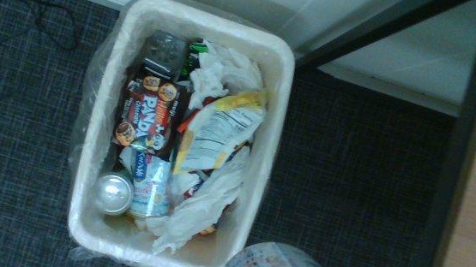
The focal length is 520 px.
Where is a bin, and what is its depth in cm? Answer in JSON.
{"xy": [200, 260], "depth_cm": 62.7}
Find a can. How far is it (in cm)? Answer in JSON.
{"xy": [112, 189], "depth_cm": 62.7}
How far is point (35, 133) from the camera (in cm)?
77.2
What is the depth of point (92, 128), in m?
0.538
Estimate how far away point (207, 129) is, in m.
0.589
